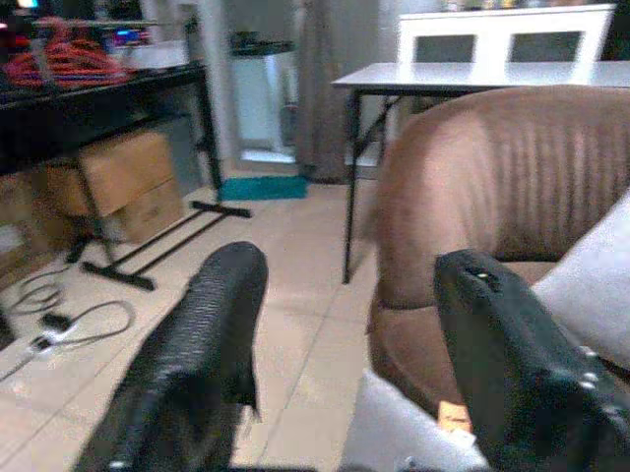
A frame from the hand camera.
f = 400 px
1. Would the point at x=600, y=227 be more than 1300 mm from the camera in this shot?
nope
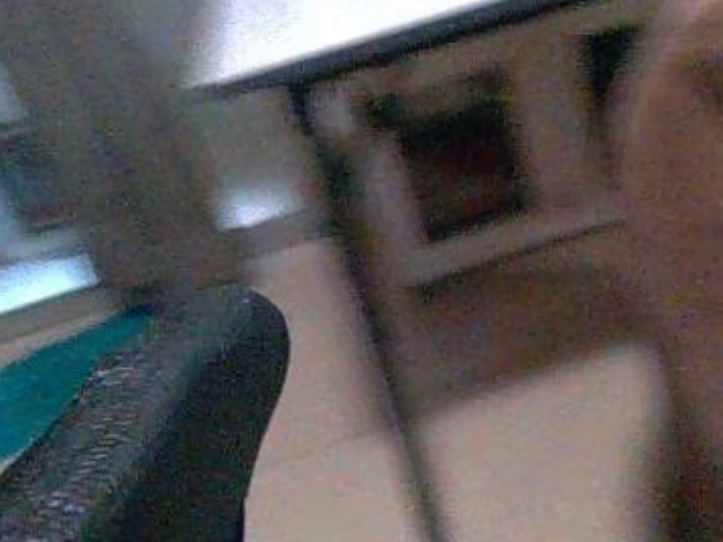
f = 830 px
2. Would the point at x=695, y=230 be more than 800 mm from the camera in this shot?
nope
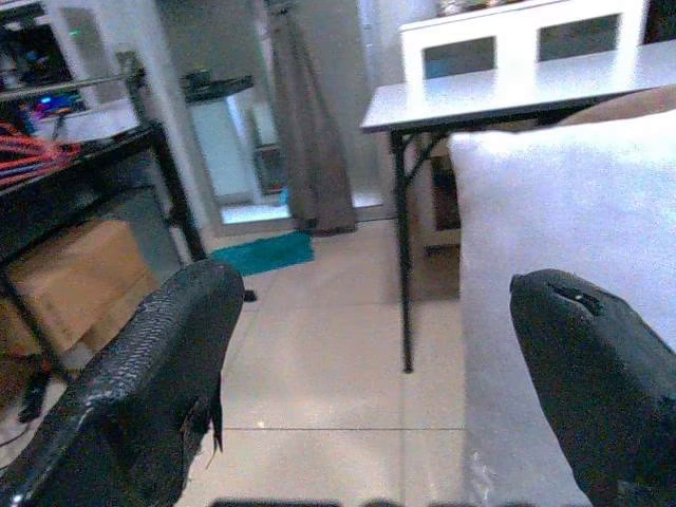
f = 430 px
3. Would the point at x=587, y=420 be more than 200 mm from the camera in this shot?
nope
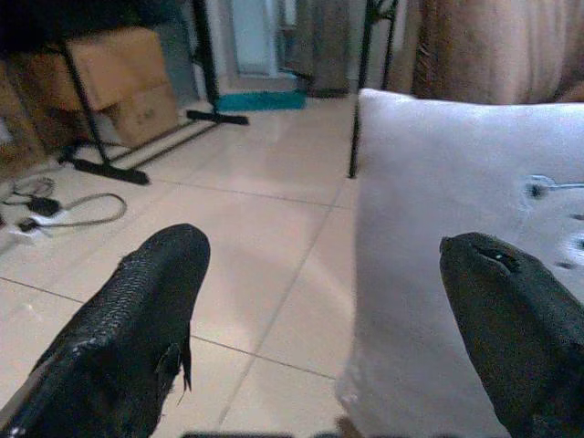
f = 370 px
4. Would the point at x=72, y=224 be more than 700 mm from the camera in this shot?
yep
